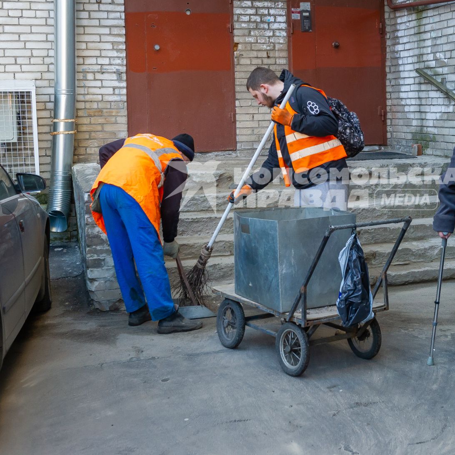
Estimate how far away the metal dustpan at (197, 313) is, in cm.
533.6
